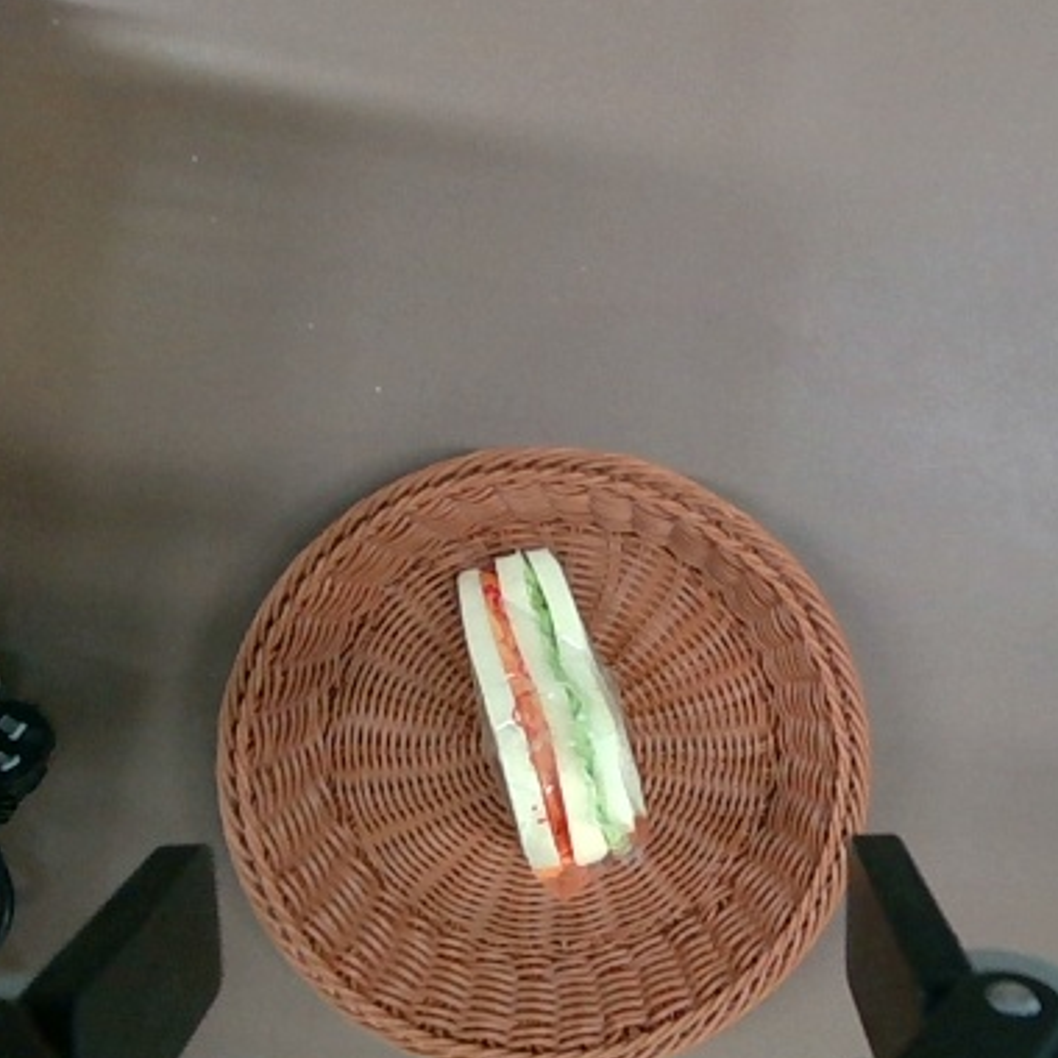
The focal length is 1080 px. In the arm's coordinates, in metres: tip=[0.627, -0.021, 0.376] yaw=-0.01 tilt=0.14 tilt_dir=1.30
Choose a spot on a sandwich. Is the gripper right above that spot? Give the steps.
Sandwich: pixel (552, 714)
Going straight down, the gripper lands at: (625, 576)
Error right in the image ≈ -0.030 m
Error up in the image ≈ -0.048 m
Image right, in the arm's axes = (cos(yaw), sin(yaw)) = (cos(-0.01), sin(-0.01)) = (1.000, -0.010)
Image up, in the arm's axes = (-sin(yaw), cos(yaw)) = (0.010, 1.000)
Move = error right * image right + error up * image up = -0.030 * (1.000, -0.010) + (-0.048) * (0.010, 1.000) = (-0.030, -0.048) m
Goal = tip + move = (0.627, -0.021) + (-0.030, -0.048) = (0.597, -0.069) m
Length of the move = sqrt((-0.030)^2 + (-0.048)^2) = 0.057 m
Lined up (within 0.02 m)? 0.057 >= 0.02, so no
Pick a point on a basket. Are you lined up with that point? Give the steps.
Basket: pixel (374, 845)
Going straight down, the gripper lands at: (625, 576)
Error right in the image ≈ -0.125 m
Error up in the image ≈ -0.132 m
Image right, in the arm's axes = (cos(yaw), sin(yaw)) = (cos(-0.01), sin(-0.01)) = (1.000, -0.010)
Image up, in the arm's axes = (-sin(yaw), cos(yaw)) = (0.010, 1.000)
Move = error right * image right + error up * image up = -0.125 * (1.000, -0.010) + (-0.132) * (0.010, 1.000) = (-0.126, -0.131) m
Goal = tip + move = (0.627, -0.021) + (-0.126, -0.131) = (0.501, -0.152) m
Length of the move = sqrt((-0.126)^2 + (-0.131)^2) = 0.182 m
Lined up (within 0.02 m)? 0.182 >= 0.02, so no
